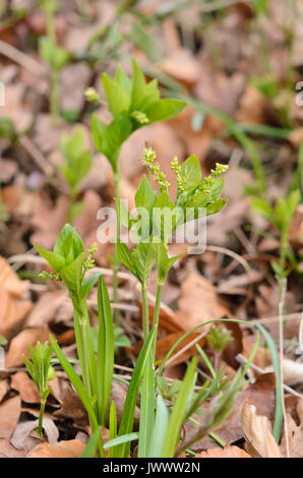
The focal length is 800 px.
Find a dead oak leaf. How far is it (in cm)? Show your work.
Pixel: (199, 301)
Edge pixels: (191, 272), (204, 321)
Size in pixels = sqrt((204 - 191)^2 + (321 - 272)^2) = 51 px
Actual size ≈ 4.4 cm
Depth = focal length * actual size / size in pixels = 800 * 4.4 / 51 = 69.0 cm
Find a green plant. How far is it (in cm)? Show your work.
Pixel: (127, 120)
Edge pixels: (115, 319), (135, 63)
Size in pixels = sqrt((135 - 115)^2 + (319 - 63)^2) = 257 px
Actual size ≈ 18.1 cm
Depth = focal length * actual size / size in pixels = 800 * 18.1 / 257 = 56.3 cm
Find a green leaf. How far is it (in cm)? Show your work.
Pixel: (104, 352)
Edge pixels: (102, 277), (104, 425)
Size in pixels = sqrt((104 - 102)^2 + (425 - 277)^2) = 148 px
Actual size ≈ 9.6 cm
Depth = focal length * actual size / size in pixels = 800 * 9.6 / 148 = 51.9 cm
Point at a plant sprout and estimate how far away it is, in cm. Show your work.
Pixel: (41, 374)
Edge pixels: (39, 342), (41, 436)
Size in pixels = sqrt((41 - 39)^2 + (436 - 342)^2) = 94 px
Actual size ≈ 6.0 cm
Depth = focal length * actual size / size in pixels = 800 * 6.0 / 94 = 51.1 cm
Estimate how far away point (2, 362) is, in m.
0.606
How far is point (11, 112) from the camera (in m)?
0.882
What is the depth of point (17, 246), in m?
0.768
